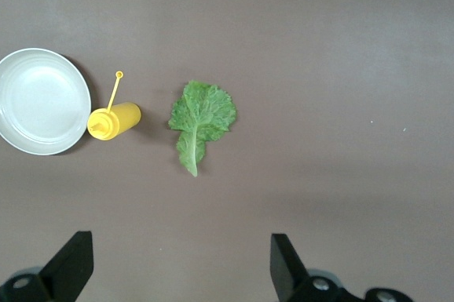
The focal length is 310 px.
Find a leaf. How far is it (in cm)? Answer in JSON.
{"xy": [203, 113], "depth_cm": 56.0}
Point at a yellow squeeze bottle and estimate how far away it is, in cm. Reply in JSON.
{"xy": [109, 122], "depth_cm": 43.4}
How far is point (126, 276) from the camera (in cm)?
64.3
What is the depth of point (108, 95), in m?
0.581
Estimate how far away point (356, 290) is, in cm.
63.4
